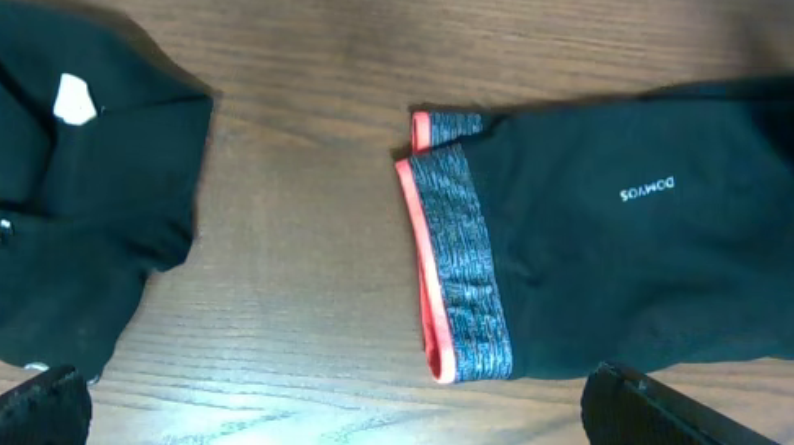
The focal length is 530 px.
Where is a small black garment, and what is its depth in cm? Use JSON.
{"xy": [2, 219], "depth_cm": 29.8}
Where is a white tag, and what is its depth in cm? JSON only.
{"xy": [75, 111], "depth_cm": 33.7}
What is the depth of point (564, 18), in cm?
40.6
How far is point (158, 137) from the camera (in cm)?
33.1
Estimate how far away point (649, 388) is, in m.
0.08
